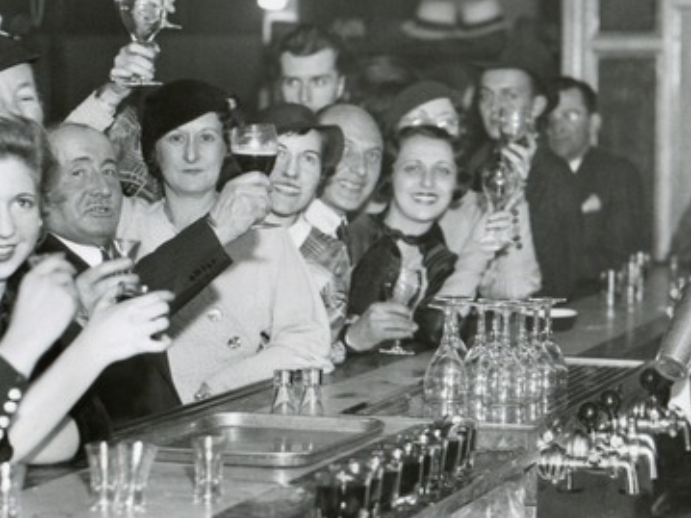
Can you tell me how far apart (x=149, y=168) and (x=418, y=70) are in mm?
6514

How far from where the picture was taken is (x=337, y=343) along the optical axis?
200 inches

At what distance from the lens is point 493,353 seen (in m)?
4.20

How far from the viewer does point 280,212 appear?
536 centimetres

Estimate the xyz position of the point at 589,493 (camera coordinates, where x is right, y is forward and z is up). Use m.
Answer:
(0.58, 4.61, -0.56)

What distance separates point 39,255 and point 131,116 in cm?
196

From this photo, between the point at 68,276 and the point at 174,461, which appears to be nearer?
the point at 68,276

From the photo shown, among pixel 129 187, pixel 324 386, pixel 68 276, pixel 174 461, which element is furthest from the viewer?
pixel 129 187

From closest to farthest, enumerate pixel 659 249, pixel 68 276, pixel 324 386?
pixel 68 276
pixel 324 386
pixel 659 249

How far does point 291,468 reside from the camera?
10.7 feet

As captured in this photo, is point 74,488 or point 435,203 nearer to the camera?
point 74,488

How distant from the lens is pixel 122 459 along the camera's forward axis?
2.84 metres

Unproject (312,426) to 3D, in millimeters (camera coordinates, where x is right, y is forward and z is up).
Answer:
(-62, 3685, -318)

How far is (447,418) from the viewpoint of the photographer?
11.7 ft

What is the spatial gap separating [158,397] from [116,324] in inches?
56.0

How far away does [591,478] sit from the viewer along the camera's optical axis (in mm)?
4545

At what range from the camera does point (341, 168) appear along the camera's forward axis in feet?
19.0

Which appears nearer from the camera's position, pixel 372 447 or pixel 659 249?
pixel 372 447

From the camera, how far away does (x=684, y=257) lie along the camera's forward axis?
9671 mm

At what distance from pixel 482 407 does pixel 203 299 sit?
111cm

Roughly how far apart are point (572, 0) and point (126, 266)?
291 inches

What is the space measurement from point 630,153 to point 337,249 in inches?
201

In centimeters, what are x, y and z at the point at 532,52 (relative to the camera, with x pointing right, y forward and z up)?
(111, 1154, 122)
